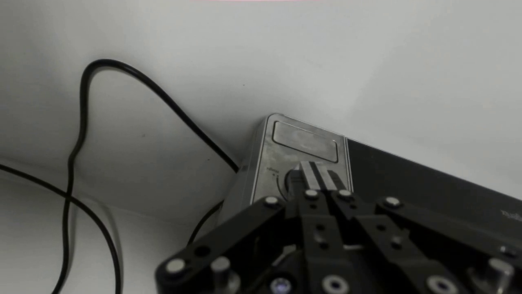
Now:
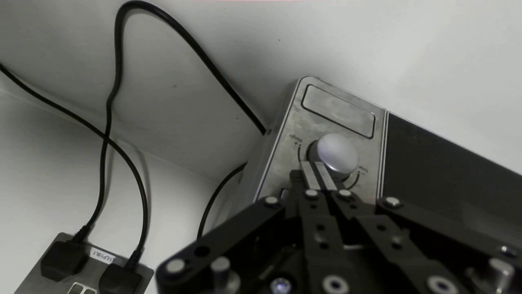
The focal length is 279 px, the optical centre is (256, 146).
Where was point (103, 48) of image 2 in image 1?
[67, 106]
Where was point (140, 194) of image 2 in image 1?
[108, 249]
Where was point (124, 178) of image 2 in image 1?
[90, 236]
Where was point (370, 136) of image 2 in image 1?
[336, 161]
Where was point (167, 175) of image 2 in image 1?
[138, 227]
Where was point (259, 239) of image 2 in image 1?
on the gripper
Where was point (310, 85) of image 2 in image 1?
[276, 122]
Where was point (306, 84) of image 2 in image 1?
[273, 121]
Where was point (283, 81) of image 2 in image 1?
[249, 120]
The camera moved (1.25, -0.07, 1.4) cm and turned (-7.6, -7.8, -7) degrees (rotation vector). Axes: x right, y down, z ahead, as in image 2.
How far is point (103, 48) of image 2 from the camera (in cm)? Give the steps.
Same point in image 1: (67, 106)
Lens distortion: small
Without the rotation = (67, 106) rotated by (7.6, 7.8, 7) degrees = (121, 52)
Shift in x = 121 - 103 = 18 px
Pixels from centre = 121 - 256 = -135 px
Depth = (focal length * move right - pixels from centre * move ahead) / shift = (279 * 1.25 - (-135) * 1.4) / 18 = (348.75 - (-189)) / 18 = 537.75 / 18 = 29.9 cm
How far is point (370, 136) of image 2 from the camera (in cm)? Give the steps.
Same point in image 1: (336, 161)
Lens distortion: small
Without the rotation = (336, 161) rotated by (7.6, 7.8, 7) degrees = (379, 136)
Shift in x = 379 - 370 = 9 px, too small to triangulate
Depth ≈ 21.2 cm
